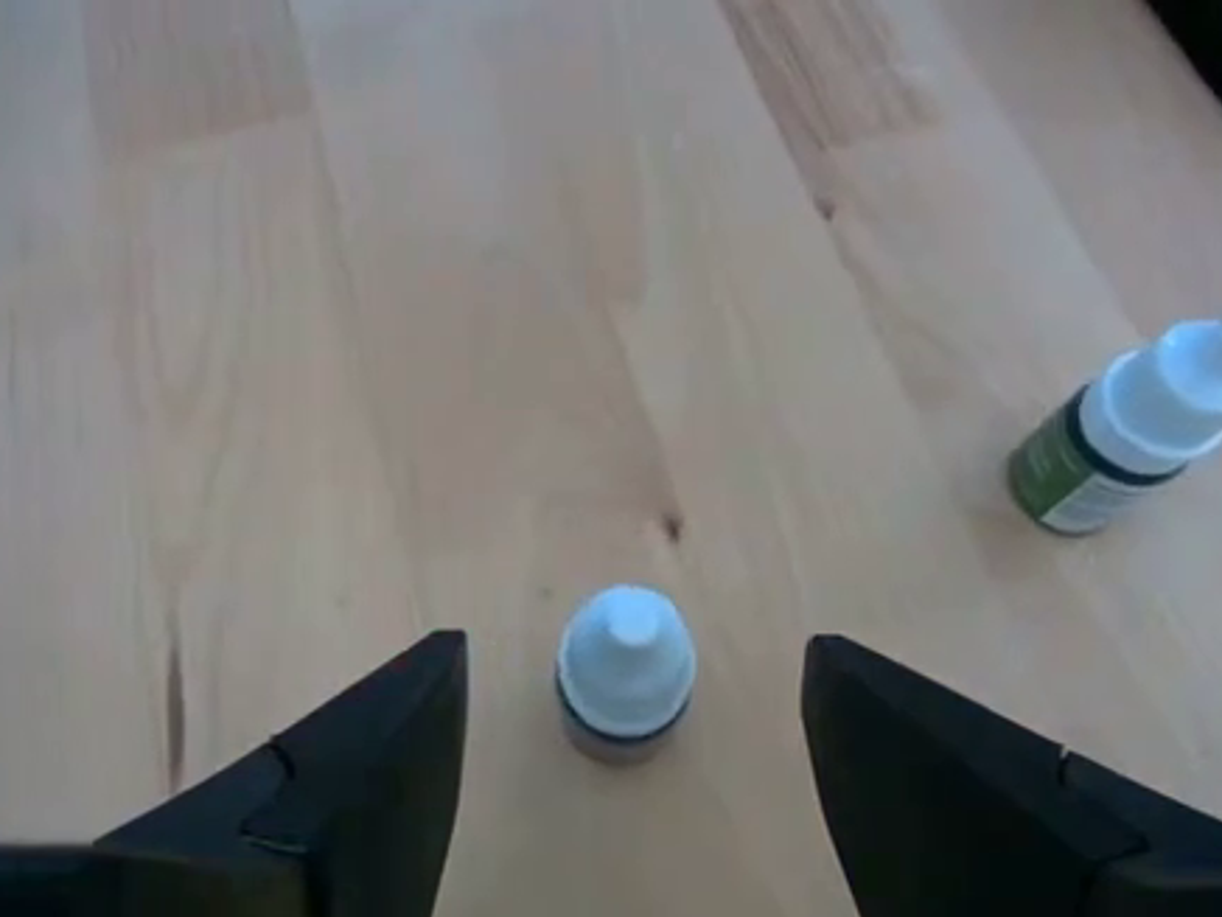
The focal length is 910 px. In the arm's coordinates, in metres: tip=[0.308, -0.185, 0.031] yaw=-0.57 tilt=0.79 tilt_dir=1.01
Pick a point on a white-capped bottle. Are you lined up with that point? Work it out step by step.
White-capped bottle: at (1147, 419)
Where the gripper would land, going straight down: (633, 672)
Offset right in the picture: about 0.073 m
Offset up in the picture: about 0.036 m
Picture right, in the arm's axes = (cos(yaw), sin(yaw)) = (cos(-0.57), sin(-0.57)) = (0.842, -0.540)
Picture up, in the arm's axes = (-sin(yaw), cos(yaw)) = (0.540, 0.842)
Move = offset right * picture right + offset up * picture up = 0.073 * (0.842, -0.540) + 0.036 * (0.540, 0.842) = (0.081, -0.009) m
Goal = tip + move = (0.308, -0.185) + (0.081, -0.009) = (0.389, -0.194) m
Length of the move = sqrt(0.081^2 + (-0.009)^2) = 0.081 m
Lined up (within 0.02 m)? 0.081 >= 0.02, so no
